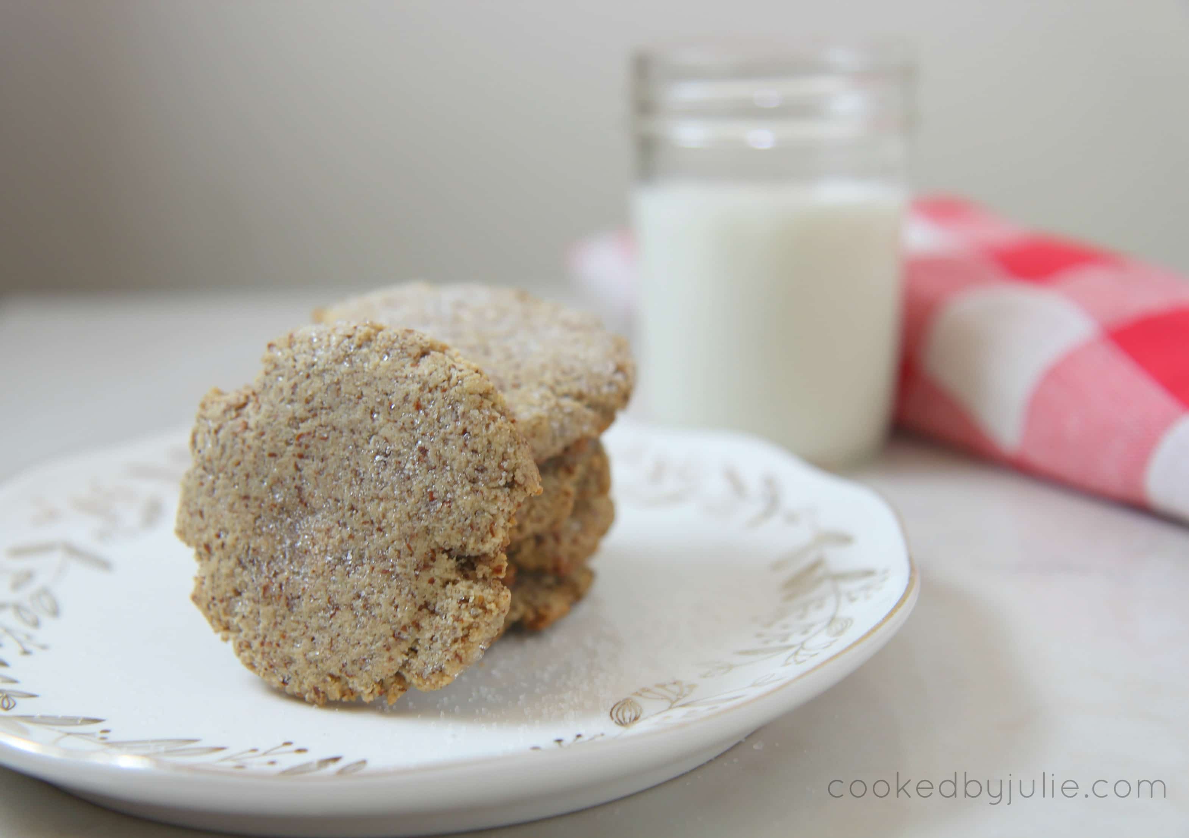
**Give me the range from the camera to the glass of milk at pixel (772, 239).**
37.8 centimeters

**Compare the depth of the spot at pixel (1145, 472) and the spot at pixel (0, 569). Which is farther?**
the spot at pixel (1145, 472)

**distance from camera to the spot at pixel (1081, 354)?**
37.3 centimeters

